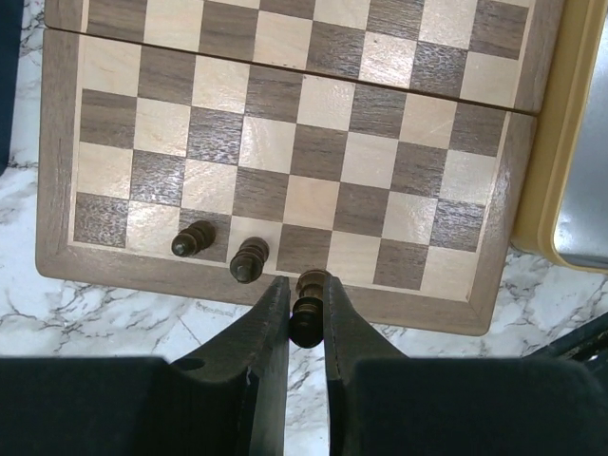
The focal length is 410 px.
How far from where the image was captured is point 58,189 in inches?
9.81

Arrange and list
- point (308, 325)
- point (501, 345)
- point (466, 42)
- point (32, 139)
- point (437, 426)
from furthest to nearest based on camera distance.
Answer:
point (501, 345)
point (32, 139)
point (466, 42)
point (308, 325)
point (437, 426)

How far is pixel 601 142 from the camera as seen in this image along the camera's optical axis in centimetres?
22.2

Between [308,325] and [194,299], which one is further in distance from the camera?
[194,299]

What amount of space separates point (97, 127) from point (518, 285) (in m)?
0.291

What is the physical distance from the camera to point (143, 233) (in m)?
0.253

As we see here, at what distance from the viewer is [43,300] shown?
28.6 centimetres

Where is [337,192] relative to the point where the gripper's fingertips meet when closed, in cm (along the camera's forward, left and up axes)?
(9.9, -1.9, 4.2)

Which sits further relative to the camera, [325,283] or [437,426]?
[325,283]

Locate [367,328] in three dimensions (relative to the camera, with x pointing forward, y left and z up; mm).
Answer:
(94, -15, -23)

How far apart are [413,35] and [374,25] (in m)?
0.023

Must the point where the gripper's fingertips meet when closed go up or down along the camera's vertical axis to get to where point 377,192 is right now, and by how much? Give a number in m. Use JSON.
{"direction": "up", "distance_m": 0.042}

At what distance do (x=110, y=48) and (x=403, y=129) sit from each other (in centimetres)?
17.2

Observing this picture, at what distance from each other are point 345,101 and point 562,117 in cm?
12.2

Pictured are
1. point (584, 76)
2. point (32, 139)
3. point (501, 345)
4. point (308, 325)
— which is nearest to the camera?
point (308, 325)

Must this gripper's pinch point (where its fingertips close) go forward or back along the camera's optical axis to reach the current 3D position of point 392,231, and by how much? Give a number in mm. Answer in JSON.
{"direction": "forward", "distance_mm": 103}

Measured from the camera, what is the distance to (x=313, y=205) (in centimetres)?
25.0

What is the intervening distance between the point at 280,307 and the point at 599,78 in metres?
0.227

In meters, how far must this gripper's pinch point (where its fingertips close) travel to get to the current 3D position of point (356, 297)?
0.117

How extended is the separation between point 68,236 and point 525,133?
11.11 inches

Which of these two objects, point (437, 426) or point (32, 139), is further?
point (32, 139)

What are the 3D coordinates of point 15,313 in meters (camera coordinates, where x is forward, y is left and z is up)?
(0.288, 0.195, -0.058)

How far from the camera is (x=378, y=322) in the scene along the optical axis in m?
0.262

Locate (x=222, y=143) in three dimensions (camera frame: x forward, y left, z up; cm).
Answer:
(24.4, 4.7, 4.9)

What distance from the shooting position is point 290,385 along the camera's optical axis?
295mm

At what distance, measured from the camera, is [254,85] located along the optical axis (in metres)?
0.239

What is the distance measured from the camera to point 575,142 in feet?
0.688
